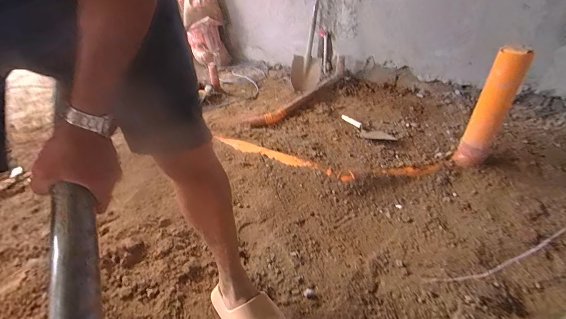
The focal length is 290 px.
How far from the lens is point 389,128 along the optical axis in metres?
1.535

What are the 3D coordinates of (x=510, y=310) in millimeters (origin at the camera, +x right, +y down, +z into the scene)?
(585, 386, 733)

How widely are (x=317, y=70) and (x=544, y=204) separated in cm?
153.6

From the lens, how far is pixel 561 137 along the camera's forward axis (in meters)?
1.421

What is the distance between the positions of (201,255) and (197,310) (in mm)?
176

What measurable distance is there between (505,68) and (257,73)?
5.945 feet

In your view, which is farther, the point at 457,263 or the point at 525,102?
the point at 525,102

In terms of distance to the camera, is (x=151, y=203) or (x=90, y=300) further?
(x=151, y=203)

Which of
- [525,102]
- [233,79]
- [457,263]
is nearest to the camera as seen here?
[457,263]

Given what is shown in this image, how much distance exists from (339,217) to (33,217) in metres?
1.075

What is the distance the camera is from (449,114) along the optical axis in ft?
5.555

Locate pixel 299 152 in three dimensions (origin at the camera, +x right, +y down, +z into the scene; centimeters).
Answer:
(7.9, -3.2, 138.7)

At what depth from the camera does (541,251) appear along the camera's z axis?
0.865 metres

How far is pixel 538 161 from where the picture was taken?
1260mm

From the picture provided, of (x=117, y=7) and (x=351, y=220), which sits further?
(x=351, y=220)

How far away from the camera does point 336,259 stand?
2.826ft

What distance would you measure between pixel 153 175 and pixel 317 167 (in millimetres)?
699

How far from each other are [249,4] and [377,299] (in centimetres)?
262.0

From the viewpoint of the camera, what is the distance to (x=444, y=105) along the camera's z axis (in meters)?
1.796

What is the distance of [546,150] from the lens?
131.4 centimetres

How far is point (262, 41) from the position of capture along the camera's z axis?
2.617 metres

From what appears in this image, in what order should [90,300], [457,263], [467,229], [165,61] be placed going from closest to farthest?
[90,300] < [165,61] < [457,263] < [467,229]

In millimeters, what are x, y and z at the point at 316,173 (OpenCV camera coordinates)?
(140, 58, 1197)
